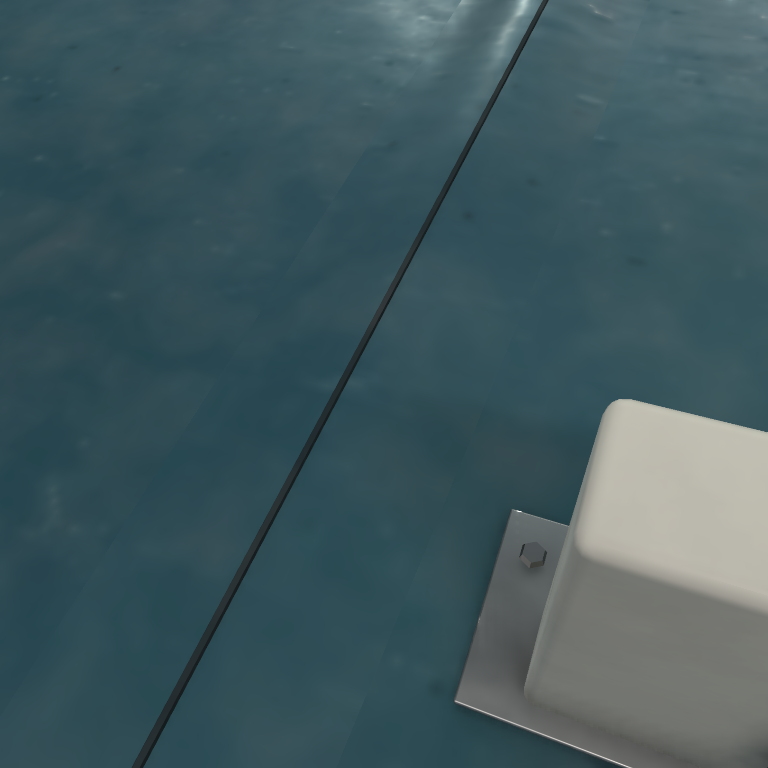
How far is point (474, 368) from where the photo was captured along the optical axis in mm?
297

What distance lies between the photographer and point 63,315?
33.8cm

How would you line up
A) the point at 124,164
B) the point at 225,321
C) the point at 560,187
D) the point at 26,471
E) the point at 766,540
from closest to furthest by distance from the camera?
the point at 766,540, the point at 26,471, the point at 225,321, the point at 560,187, the point at 124,164

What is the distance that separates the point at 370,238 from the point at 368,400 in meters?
0.09

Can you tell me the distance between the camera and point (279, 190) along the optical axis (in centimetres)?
37.4

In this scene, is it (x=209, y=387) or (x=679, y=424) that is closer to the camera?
(x=679, y=424)

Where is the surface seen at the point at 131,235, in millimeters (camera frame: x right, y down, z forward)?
(-131, -77, 365)

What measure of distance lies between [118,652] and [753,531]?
0.21m

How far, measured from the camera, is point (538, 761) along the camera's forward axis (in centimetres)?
21.5

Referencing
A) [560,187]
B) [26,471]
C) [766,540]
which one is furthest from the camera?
[560,187]

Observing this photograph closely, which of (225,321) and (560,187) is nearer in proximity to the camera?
(225,321)

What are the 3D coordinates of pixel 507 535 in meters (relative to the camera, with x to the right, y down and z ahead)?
(0.044, 0.054, 0.252)

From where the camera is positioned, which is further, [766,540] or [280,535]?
[280,535]

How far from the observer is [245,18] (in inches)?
18.72

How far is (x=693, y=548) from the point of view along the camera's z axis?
0.364 feet

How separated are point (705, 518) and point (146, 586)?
0.669 feet

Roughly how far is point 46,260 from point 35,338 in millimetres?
52

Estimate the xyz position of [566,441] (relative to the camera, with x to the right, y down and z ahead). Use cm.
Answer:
(7.1, 2.2, 27.4)

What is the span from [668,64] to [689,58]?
0.01 m

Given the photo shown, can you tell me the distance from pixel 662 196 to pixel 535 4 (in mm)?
171

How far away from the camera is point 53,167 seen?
40.4 cm

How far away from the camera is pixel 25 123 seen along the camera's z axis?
43.2 cm

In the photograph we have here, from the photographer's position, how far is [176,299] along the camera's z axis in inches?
13.27
